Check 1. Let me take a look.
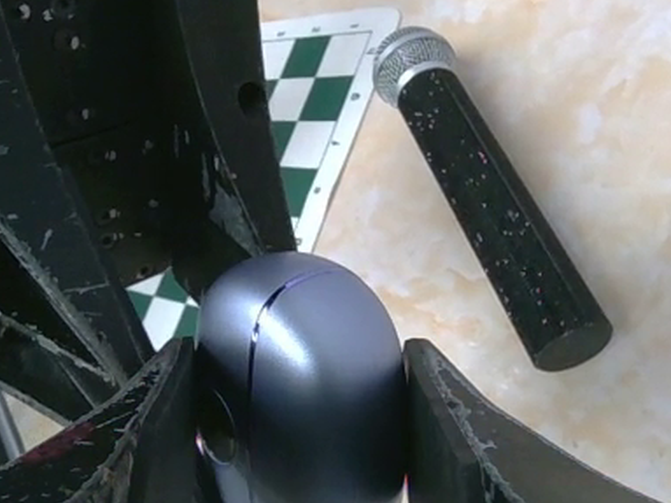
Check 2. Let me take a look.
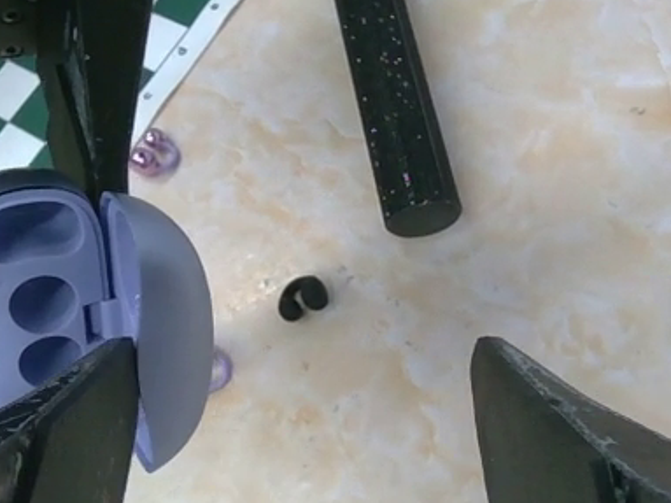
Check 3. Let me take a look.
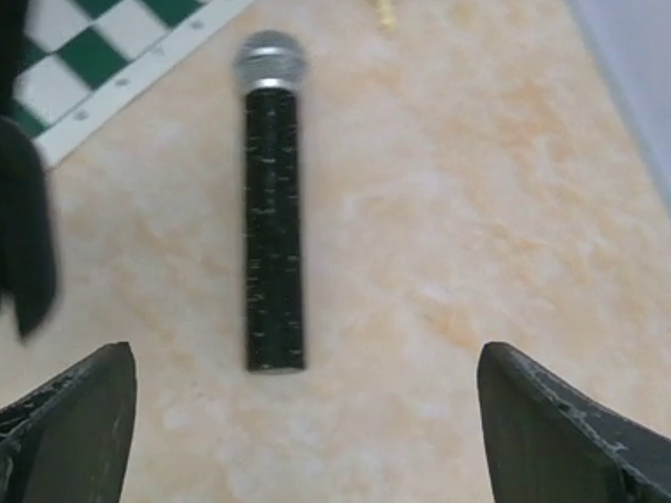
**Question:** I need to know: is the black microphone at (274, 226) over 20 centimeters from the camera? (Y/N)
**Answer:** Y.

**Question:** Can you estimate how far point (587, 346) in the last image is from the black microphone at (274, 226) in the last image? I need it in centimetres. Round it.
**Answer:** Around 27 centimeters, point to point.

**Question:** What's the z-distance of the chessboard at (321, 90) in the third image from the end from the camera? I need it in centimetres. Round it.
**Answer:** Depth: 55 centimeters.

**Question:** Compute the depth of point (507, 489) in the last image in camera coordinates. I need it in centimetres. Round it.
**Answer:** Looks like 13 centimeters.

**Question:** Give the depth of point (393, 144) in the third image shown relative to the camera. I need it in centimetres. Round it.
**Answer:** Somewhere near 58 centimeters.

